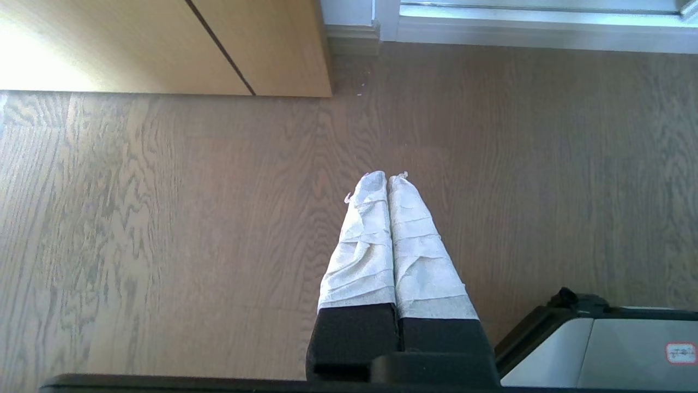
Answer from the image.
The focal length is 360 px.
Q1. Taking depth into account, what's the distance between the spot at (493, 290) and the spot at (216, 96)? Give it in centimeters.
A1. approx. 67.7 cm

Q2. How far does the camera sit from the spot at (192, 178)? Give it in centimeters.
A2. approx. 71.8 cm

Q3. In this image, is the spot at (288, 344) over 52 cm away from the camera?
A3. yes

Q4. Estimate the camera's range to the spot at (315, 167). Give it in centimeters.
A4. approx. 71.5 cm

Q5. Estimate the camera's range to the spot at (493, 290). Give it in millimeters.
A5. approx. 669 mm

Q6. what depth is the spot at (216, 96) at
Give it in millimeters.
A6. approx. 742 mm

